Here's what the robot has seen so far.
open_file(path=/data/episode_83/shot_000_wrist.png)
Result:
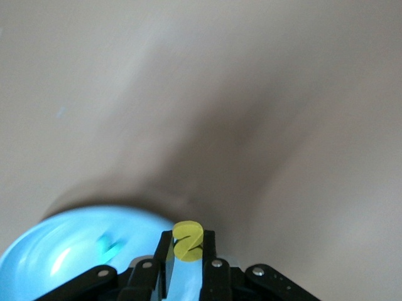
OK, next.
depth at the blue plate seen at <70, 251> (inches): 9.1
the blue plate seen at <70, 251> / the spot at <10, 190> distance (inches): 3.1
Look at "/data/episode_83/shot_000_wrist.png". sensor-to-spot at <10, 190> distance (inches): 8.5
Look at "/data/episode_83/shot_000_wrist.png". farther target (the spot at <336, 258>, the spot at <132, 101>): spot at <336, 258>
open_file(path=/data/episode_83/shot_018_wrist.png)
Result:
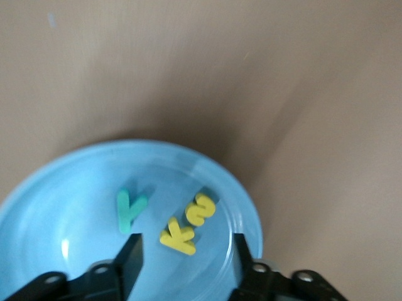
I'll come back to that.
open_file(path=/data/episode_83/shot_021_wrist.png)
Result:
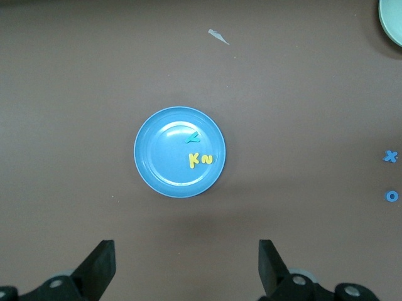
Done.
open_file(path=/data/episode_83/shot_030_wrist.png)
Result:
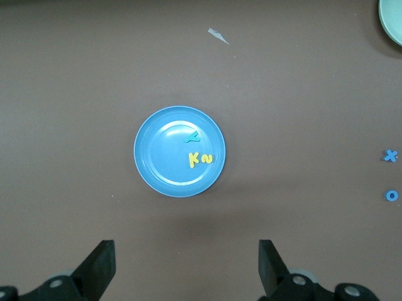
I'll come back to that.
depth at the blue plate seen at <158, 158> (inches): 21.3
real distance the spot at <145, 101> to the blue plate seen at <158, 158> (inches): 5.2
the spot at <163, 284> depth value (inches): 22.2
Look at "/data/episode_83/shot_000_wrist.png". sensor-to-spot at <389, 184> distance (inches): 9.8
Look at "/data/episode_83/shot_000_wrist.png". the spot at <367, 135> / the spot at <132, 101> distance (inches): 8.7
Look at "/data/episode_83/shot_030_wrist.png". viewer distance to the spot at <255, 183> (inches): 21.4
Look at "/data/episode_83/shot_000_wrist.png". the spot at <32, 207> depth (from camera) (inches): 8.8
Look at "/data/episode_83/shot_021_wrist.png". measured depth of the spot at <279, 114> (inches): 21.0
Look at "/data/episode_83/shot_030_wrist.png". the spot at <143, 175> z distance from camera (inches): 20.8
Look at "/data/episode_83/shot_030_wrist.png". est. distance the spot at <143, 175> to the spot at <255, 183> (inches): 9.8
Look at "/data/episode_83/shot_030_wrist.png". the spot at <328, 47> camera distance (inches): 20.6
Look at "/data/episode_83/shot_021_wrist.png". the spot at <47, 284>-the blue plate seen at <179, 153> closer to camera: spot at <47, 284>
